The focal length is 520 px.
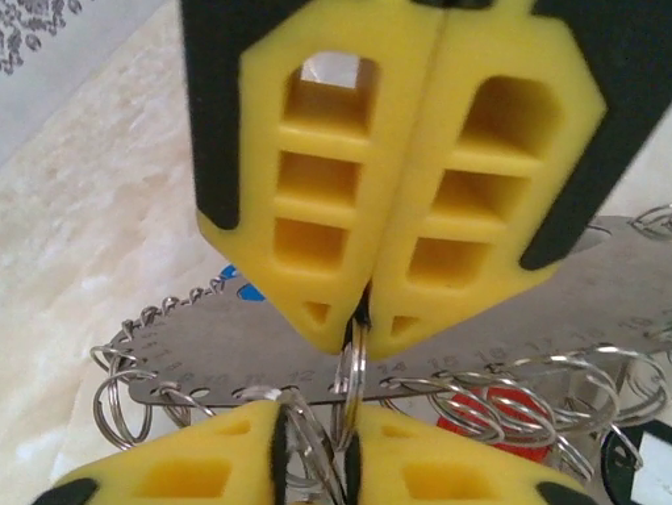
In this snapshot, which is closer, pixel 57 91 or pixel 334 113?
pixel 334 113

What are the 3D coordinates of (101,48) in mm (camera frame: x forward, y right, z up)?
(510, -239, 209)

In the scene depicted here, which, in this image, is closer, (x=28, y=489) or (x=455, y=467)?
(x=455, y=467)

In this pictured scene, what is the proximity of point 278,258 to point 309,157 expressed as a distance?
1.5 centimetres

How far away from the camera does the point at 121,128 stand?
1.219 feet

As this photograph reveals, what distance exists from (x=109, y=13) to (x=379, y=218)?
0.565 m

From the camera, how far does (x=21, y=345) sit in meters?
0.257

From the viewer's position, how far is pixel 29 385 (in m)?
0.235

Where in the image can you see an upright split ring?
[354, 375]

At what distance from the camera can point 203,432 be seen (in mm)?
78

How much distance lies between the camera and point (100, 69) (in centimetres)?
46.7

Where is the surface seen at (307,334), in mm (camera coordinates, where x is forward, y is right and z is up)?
(87, -5, -14)

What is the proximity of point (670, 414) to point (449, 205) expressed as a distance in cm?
11.4

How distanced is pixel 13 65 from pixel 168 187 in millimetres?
281

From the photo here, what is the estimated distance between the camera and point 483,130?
6.2 cm

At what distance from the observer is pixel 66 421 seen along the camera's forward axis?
0.701 ft

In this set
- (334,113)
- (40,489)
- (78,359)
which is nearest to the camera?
(334,113)

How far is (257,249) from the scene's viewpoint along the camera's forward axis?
0.072 meters
